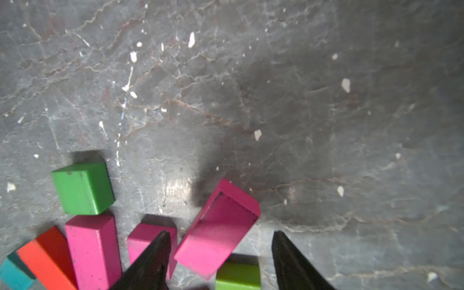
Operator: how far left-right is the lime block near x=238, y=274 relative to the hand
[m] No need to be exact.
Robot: right by 0.01 meters
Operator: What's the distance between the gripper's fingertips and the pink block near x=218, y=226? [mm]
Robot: 11 millimeters
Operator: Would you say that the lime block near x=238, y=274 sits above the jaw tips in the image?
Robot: no
